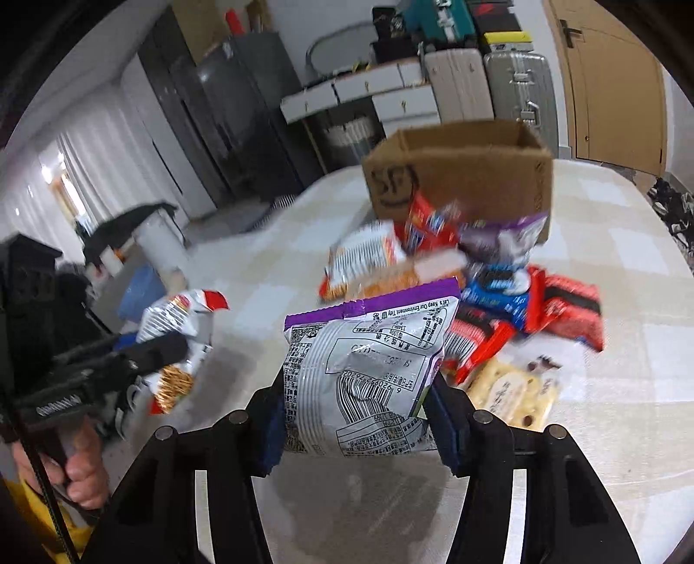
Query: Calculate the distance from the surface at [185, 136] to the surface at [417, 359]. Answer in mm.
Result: It's about 2780 mm.
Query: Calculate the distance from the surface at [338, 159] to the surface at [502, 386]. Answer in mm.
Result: It's about 1771 mm.
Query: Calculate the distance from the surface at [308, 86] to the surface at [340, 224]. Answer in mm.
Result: It's about 1508 mm.
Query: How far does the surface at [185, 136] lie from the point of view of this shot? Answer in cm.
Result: 172.7 cm from the camera.
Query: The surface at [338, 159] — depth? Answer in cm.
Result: It's roughly 159.3 cm from the lens.
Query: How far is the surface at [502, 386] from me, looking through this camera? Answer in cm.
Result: That's 13.9 cm.
